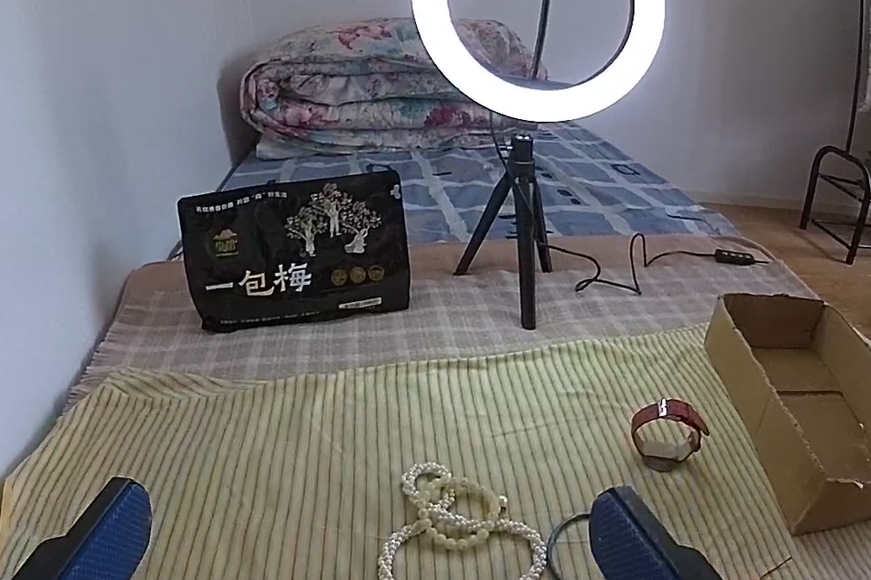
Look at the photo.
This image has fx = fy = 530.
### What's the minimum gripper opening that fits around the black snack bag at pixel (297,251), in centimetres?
Approximately 14.5 cm

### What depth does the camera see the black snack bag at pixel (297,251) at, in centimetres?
Approximately 54.6 cm

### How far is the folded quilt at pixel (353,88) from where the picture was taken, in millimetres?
Approximately 1149 mm

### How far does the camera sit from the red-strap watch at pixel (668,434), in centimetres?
Approximately 39.4 cm

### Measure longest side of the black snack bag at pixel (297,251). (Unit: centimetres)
Approximately 23.6 cm

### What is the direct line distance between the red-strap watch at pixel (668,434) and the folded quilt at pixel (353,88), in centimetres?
Approximately 104.2 cm

